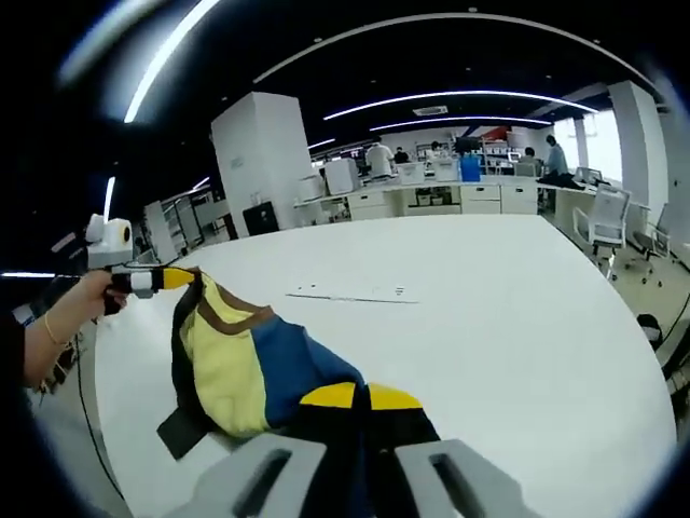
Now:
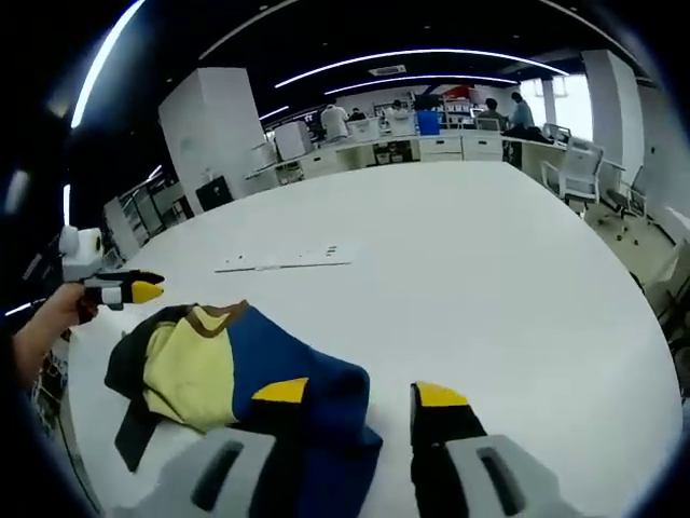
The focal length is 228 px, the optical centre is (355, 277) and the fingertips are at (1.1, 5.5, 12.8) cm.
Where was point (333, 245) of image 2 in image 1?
[398, 286]
